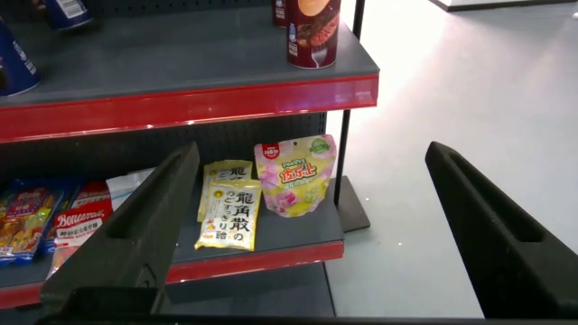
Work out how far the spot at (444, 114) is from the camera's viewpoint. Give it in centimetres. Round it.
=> 189
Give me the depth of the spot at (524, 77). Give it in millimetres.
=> 2162
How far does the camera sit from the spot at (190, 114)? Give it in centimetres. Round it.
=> 36
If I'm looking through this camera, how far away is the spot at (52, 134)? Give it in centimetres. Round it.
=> 35
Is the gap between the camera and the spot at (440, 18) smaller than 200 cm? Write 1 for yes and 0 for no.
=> 0
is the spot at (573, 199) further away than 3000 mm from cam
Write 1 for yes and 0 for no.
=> 0
